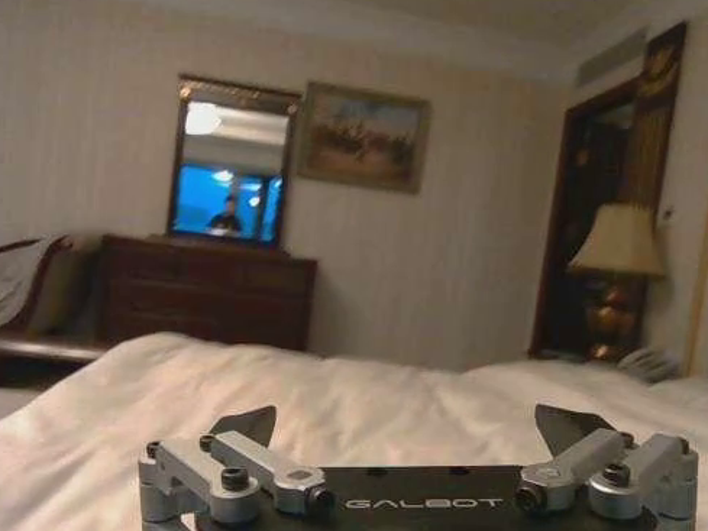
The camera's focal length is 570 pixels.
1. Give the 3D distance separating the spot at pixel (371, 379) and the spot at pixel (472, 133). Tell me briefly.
I'd say 2.70 m.
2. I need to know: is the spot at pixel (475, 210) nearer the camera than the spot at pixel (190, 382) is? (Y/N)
N
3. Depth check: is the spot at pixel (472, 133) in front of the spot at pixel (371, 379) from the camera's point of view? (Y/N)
N
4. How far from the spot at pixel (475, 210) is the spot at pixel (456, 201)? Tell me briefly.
Approximately 0.14 m.
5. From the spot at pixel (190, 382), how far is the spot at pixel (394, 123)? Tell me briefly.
Straight line: 2.81 m.
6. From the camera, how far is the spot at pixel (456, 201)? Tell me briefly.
That's 3.81 m.
